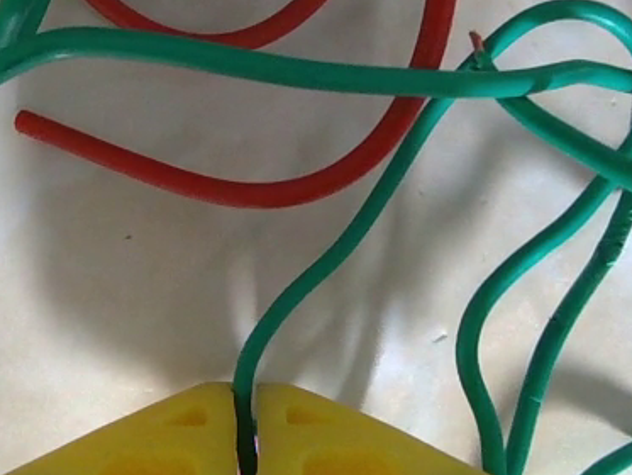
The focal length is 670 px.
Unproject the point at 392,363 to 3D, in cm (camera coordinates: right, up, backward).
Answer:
(1.2, -2.0, -10.9)

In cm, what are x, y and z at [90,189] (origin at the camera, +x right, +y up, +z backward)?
(-3.3, 0.7, -9.3)

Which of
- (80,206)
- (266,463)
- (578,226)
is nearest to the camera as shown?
(266,463)

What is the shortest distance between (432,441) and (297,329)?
29mm

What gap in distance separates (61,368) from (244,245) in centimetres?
3.2

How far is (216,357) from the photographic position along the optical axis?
101 millimetres

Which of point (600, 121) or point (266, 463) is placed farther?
point (600, 121)

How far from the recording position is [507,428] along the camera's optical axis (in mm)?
115

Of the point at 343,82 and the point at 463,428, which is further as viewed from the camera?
the point at 463,428

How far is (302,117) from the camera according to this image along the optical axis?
0.333 ft

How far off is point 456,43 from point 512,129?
17 mm

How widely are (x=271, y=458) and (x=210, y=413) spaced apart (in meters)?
0.013

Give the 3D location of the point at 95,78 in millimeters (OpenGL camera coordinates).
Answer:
(-32, 23, -92)

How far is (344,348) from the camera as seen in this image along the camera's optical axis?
106 mm

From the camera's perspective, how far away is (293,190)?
9.8cm

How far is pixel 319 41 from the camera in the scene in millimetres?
101

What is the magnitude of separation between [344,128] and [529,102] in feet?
0.089

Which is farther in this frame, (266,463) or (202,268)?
(202,268)

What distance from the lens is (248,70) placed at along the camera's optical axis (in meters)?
0.076

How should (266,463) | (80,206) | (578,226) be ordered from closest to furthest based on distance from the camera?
(266,463) → (80,206) → (578,226)

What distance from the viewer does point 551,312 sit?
116 millimetres

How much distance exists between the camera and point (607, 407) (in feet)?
0.395
